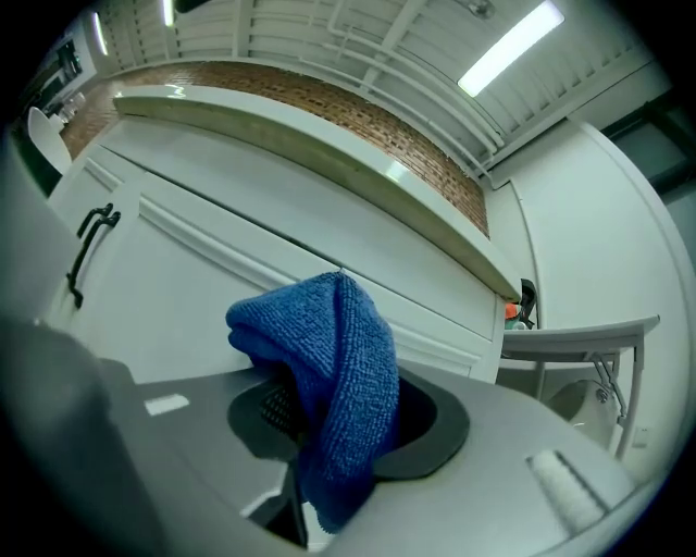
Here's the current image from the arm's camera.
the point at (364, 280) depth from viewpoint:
0.165 m
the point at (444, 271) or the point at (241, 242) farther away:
the point at (444, 271)
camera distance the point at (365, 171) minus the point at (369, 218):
-0.027 m
